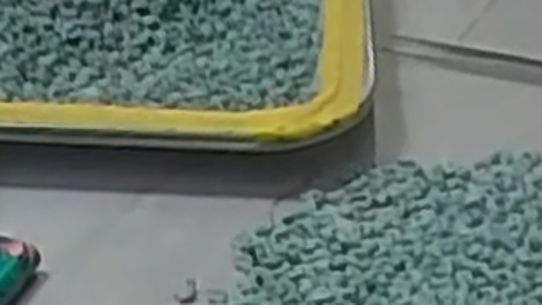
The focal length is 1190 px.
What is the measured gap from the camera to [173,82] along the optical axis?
0.415 meters

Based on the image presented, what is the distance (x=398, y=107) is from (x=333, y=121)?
0.059 meters

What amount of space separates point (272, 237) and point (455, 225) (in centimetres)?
5.8

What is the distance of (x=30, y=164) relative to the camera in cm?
39.0

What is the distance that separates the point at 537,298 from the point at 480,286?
1.6 cm

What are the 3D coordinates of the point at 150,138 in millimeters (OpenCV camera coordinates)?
(-39, -4, 384)

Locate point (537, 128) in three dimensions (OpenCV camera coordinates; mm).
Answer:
(96, -9, 435)

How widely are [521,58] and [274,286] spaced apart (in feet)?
0.546

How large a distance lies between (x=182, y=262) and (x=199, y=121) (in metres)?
0.049

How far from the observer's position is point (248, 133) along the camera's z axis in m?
0.381

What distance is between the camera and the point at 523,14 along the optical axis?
0.510 meters

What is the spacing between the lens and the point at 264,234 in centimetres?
36.5

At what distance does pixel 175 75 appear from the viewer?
42.1cm

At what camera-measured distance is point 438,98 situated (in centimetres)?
44.6

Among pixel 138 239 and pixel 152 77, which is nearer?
pixel 138 239

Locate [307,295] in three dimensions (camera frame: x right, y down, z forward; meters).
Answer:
(0.010, 0.041, 0.342)

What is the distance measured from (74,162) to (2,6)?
100mm

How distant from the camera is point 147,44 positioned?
45.5 cm

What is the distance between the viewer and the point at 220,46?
45.5cm

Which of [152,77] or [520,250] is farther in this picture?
[152,77]
